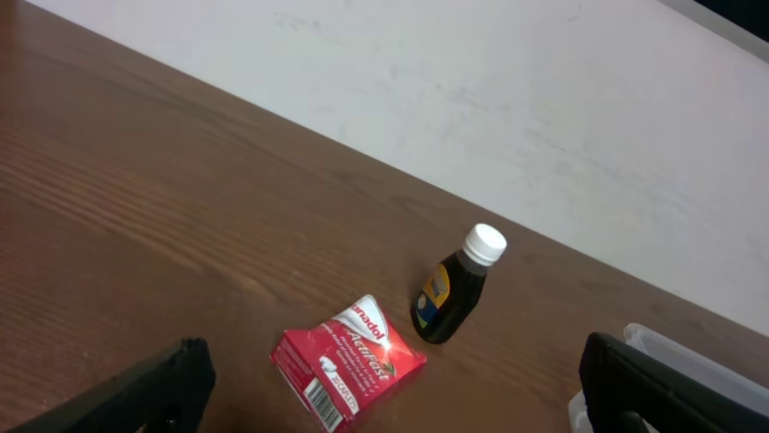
Question: Lateral offset, tool tip to the dark bottle at pixel x=454, y=295? (Unit: cm)
Answer: 5.5 centimeters right.

Question: Lateral offset, tool tip to the red box at pixel x=349, y=360? (Unit: cm)
Answer: 2.5 centimeters left.

Question: From the tips of the fingers, how far forward along the approach axis is the red box at pixel x=349, y=360? (Unit: cm)
Answer: Approximately 11.6 centimeters.

Question: fingertips to the dark bottle at pixel x=454, y=295, forward component along the gripper's axis only? (Unit: cm)
Answer: Approximately 18.9 centimeters.

